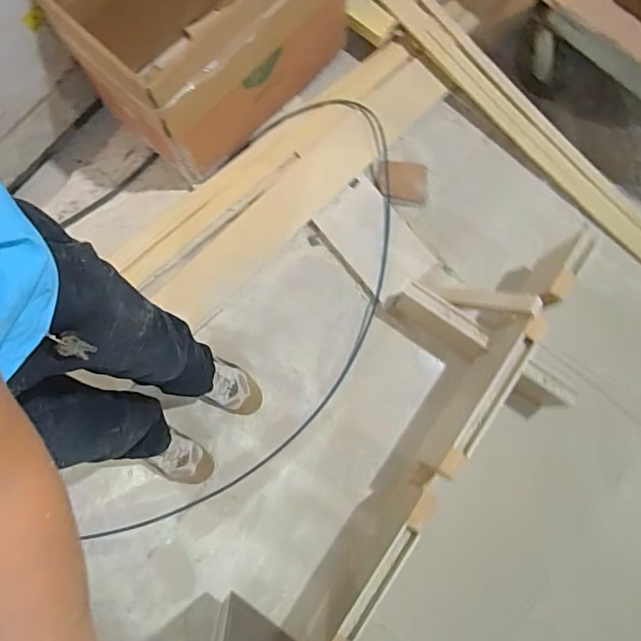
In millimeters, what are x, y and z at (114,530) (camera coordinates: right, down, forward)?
(-500, 510, 1240)

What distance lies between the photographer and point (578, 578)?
1229mm

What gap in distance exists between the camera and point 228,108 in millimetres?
1203

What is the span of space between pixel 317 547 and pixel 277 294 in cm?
64.5

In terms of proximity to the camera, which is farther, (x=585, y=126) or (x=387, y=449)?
(x=585, y=126)

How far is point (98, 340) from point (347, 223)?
864 millimetres

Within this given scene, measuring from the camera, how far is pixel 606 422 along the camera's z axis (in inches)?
52.13

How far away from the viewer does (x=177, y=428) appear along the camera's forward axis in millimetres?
1295

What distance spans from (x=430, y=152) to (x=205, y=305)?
0.753 meters

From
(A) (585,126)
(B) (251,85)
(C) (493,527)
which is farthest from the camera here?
(A) (585,126)

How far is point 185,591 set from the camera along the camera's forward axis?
1.210 metres

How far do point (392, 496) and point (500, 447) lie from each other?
359 mm

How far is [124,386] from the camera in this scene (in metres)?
1.057

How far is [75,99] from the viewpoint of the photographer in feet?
4.267

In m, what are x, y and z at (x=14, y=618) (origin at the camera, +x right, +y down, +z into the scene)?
(-0.183, 0.178, 0.305)

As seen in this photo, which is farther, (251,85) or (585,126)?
(585,126)

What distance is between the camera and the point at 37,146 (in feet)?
4.219

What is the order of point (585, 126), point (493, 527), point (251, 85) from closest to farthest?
point (251, 85) → point (493, 527) → point (585, 126)

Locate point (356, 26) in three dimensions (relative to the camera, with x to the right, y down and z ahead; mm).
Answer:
(98, -796, 1385)

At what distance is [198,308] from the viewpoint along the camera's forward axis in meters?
1.341

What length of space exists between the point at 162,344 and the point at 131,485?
649mm

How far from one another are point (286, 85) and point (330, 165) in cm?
22.9

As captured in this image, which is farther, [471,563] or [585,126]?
[585,126]
